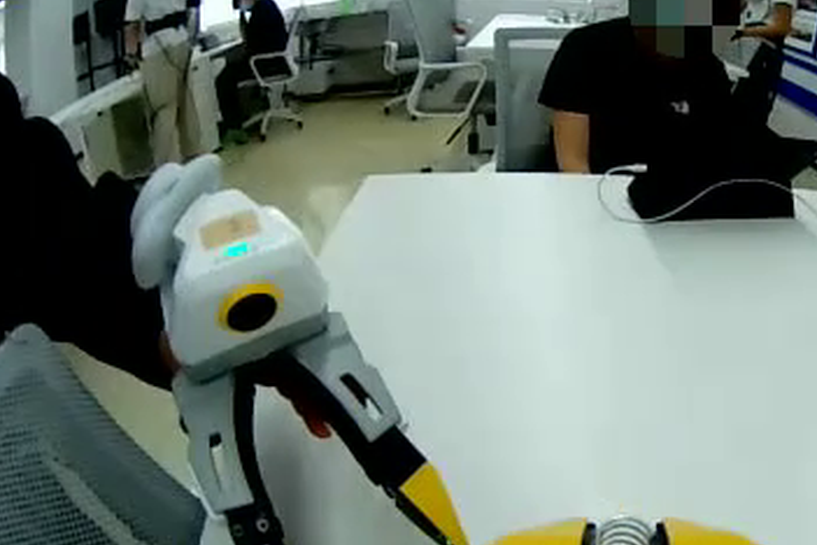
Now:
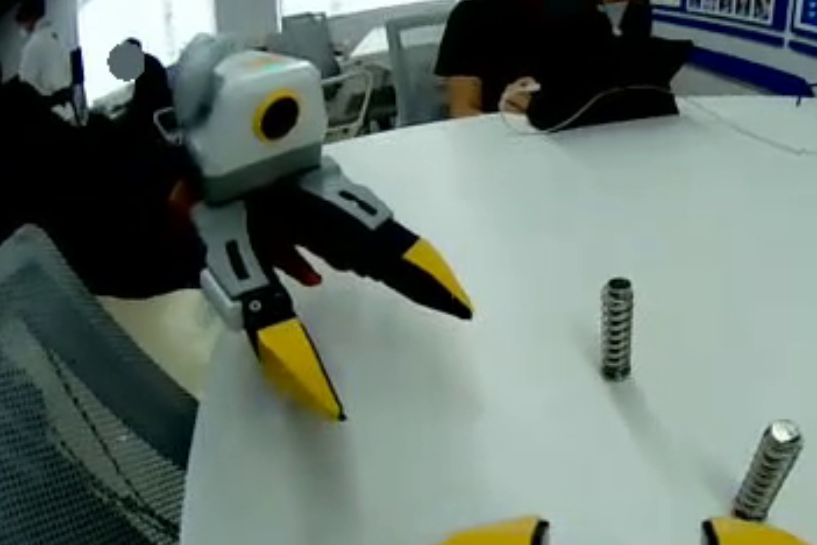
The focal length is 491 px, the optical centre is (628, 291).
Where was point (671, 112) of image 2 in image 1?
[785, 215]
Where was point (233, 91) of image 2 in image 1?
[189, 288]
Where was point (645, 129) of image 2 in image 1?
[754, 230]
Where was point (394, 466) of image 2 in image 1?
out of view
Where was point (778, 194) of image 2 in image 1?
out of view
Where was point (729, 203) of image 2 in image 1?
out of view
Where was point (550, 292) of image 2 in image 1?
[592, 494]
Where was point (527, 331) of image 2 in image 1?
hidden
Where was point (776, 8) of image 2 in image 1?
out of view
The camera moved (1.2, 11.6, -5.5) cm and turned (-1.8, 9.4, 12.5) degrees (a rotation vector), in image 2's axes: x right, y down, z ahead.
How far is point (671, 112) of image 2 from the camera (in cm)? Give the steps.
Same point in image 1: (785, 215)
Lens distortion: too large to triangulate
Depth ~ 71.7 cm
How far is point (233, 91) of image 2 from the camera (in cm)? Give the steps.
Same point in image 1: (189, 288)
Lens distortion: too large to triangulate
Depth ~ 14.6 cm
